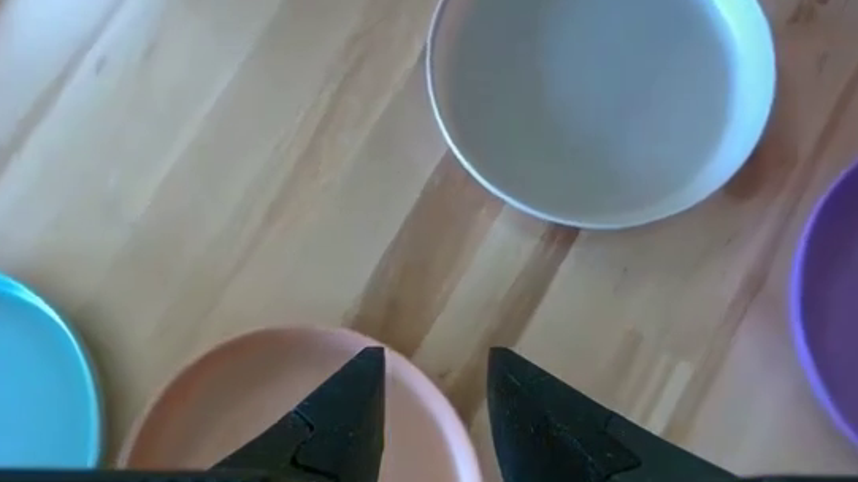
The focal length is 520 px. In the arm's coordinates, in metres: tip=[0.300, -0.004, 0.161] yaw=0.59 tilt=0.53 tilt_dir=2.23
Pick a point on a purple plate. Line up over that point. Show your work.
Purple plate: at (844, 287)
Going straight down, the gripper lands at: (429, 374)
Gap right in the image ≈ 0.221 m
Gap up in the image ≈ 0.043 m
Image right, in the arm's axes = (cos(yaw), sin(yaw)) = (cos(0.59), sin(0.59)) = (0.831, 0.556)
Image up, in the arm's axes = (-sin(yaw), cos(yaw)) = (-0.556, 0.831)
Move = gap right · image right + gap up · image up = 0.221 · (0.831, 0.556) + 0.043 · (-0.556, 0.831) = (0.160, 0.159) m
Target = tip + move = (0.300, -0.004) + (0.160, 0.159) = (0.460, 0.155) m
Distance to move = √(0.160² + 0.159²) = 0.226 m
Lined up before moving (within 0.02 m)? 0.226 ≥ 0.02, so no
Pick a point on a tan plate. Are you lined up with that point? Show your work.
Tan plate: at (256, 374)
Going straight down, the gripper lands at: (429, 374)
Gap right in the image ≈ -0.094 m
Gap up in the image ≈ 0.000 m
Image right, in the arm's axes = (cos(yaw), sin(yaw)) = (cos(0.59), sin(0.59)) = (0.831, 0.556)
Image up, in the arm's axes = (-sin(yaw), cos(yaw)) = (-0.556, 0.831)
Move = gap right · image right + gap up · image up = -0.094 · (0.831, 0.556) + 0.000 · (-0.556, 0.831) = (-0.078, -0.052) m
Target = tip + move = (0.300, -0.004) + (-0.078, -0.052) = (0.222, -0.056) m
Distance to move = √((-0.078)² + (-0.052)²) = 0.094 m
Lined up (within 0.02 m)? 0.094 ≥ 0.02, so no
